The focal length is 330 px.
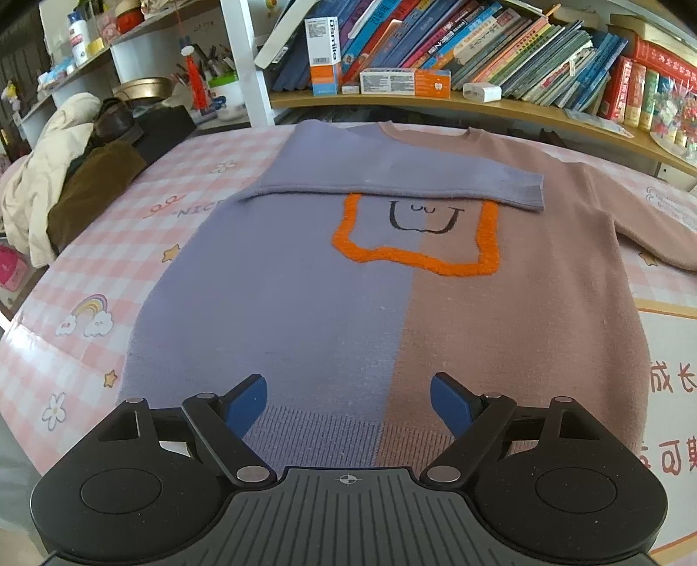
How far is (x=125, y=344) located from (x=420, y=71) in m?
0.532

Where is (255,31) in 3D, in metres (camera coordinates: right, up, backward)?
(-0.169, 0.484, -0.417)

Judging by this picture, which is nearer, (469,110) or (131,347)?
(131,347)

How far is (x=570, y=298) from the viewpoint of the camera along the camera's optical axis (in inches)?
7.77

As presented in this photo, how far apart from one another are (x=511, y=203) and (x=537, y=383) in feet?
0.600

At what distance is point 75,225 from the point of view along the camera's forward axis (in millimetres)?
361

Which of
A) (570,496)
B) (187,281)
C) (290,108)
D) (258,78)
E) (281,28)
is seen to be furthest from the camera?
(290,108)

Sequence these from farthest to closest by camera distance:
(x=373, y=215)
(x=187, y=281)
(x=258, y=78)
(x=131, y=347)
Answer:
1. (x=258, y=78)
2. (x=373, y=215)
3. (x=187, y=281)
4. (x=131, y=347)

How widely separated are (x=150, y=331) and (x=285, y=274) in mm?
111

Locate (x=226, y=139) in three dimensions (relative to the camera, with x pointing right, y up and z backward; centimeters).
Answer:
(-21.8, 28.4, -49.7)

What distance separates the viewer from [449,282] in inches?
8.61

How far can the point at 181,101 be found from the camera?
22.95 inches

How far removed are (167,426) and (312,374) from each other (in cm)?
10.8

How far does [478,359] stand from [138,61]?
96.4 centimetres

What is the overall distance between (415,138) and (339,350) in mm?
326

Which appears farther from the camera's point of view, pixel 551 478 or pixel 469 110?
pixel 469 110

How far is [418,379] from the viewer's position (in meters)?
0.174

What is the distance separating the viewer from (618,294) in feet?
0.628

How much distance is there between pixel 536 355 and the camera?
0.569ft

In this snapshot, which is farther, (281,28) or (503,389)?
(281,28)

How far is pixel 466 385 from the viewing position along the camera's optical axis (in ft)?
0.552

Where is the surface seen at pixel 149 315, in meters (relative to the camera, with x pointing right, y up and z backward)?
(-0.152, -0.011, -0.215)

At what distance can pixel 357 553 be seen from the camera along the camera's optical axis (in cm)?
4.0
